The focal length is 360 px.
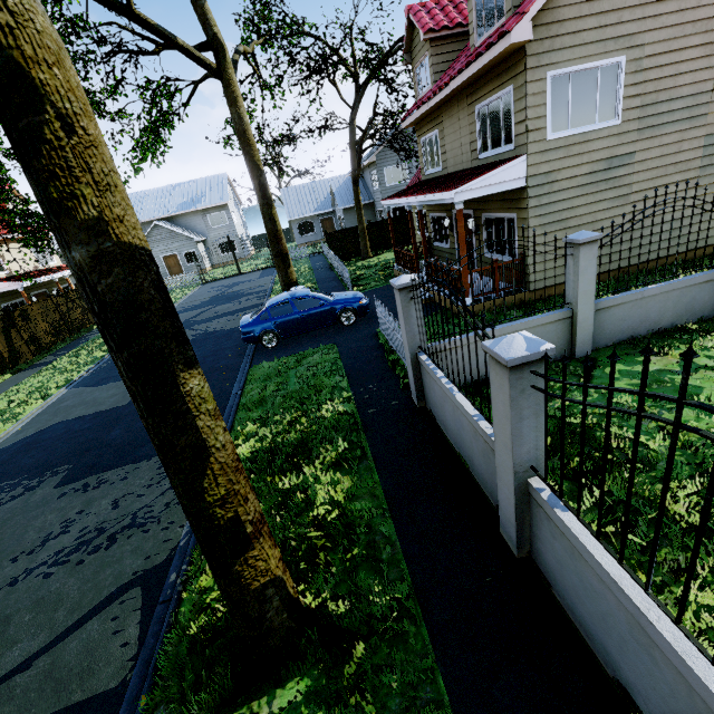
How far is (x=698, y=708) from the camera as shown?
2037 millimetres

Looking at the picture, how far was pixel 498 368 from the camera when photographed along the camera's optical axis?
10.4 feet

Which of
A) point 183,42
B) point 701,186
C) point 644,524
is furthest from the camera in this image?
point 183,42

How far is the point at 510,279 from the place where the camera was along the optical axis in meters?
10.3

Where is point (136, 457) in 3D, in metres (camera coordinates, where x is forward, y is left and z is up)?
(7.62, 4.70, -2.16)

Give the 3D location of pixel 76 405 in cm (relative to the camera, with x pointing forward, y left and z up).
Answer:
(1118, 879, -152)

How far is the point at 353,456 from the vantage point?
237 inches

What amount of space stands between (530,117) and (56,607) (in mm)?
12758

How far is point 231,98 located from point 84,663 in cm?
1837

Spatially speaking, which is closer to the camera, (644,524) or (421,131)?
(644,524)

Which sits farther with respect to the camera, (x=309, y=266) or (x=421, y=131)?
(x=309, y=266)

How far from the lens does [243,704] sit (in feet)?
10.7

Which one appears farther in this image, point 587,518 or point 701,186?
point 701,186

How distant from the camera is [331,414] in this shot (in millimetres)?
7098

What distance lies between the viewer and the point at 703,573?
3297 mm

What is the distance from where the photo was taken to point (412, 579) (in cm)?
391

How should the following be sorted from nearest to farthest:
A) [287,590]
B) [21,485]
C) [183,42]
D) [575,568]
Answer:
1. [575,568]
2. [287,590]
3. [21,485]
4. [183,42]

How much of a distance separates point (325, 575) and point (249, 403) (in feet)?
17.6

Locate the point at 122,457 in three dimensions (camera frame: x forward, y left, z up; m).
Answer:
(7.74, 5.09, -2.19)

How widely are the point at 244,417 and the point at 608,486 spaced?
6.68 metres

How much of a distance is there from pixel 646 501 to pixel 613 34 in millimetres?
10335

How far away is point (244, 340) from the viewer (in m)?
12.0

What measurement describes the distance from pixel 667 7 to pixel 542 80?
126 inches
